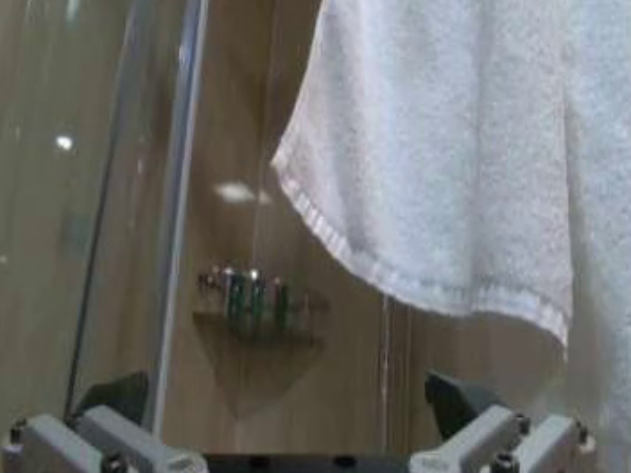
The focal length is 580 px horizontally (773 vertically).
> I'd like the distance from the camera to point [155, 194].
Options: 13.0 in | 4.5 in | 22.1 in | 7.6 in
22.1 in
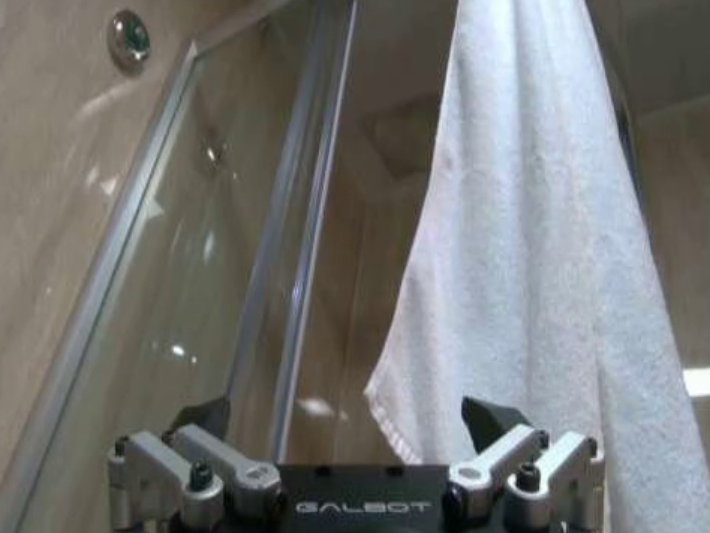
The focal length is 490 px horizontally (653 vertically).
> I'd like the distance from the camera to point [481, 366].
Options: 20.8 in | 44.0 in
20.8 in
